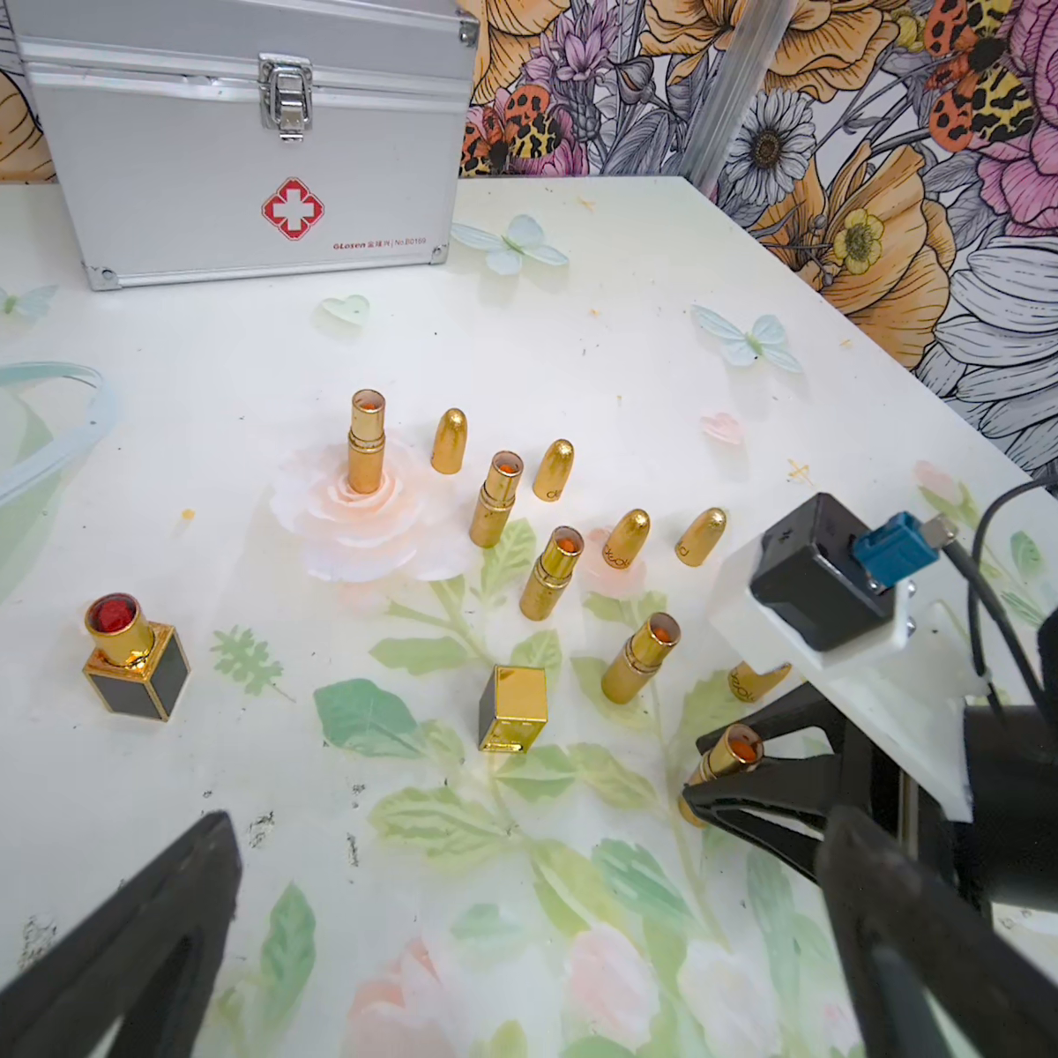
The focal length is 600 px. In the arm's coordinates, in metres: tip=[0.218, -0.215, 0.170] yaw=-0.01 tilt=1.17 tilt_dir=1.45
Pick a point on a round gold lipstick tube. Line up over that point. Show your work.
Round gold lipstick tube: pixel (552, 570)
Spot straight below the gripper: (422, 952)
Error right in the image ≈ 0.042 m
Error up in the image ≈ 0.143 m
Image right, in the arm's axes = (cos(yaw), sin(yaw)) = (cos(-0.01), sin(-0.01)) = (1.000, -0.010)
Image up, in the arm's axes = (-sin(yaw), cos(yaw)) = (0.010, 1.000)
Move = error right × image right + error up × image up = 0.042 × (1.000, -0.010) + 0.143 × (0.010, 1.000) = (0.043, 0.143) m
Goal = tip + move = (0.218, -0.215) + (0.043, 0.143) = (0.261, -0.072) m
Distance to move = √(0.043² + 0.143²) = 0.149 m
Lined up before the move (within 0.02 m)? 0.149 ≥ 0.02, so no
